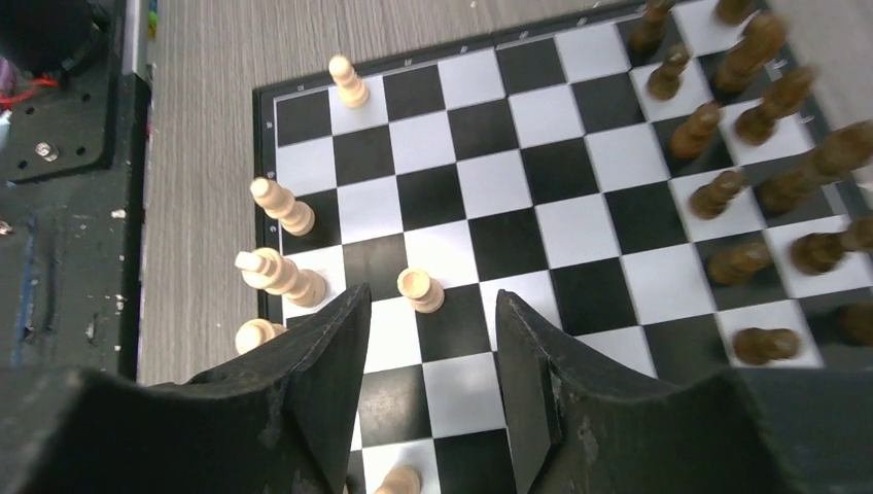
1. how far away is the pawn at x=735, y=265 from the board at x=498, y=179
(A) 15.3 centimetres (B) 10.7 centimetres
B
2. Out of the pawn at x=735, y=265 and the board at x=498, y=179, which one is the farther away?
(A) the board (B) the pawn
A
3. How long is the pawn at x=735, y=265 in actual size?
(A) 1.2 centimetres (B) 2.5 centimetres
B
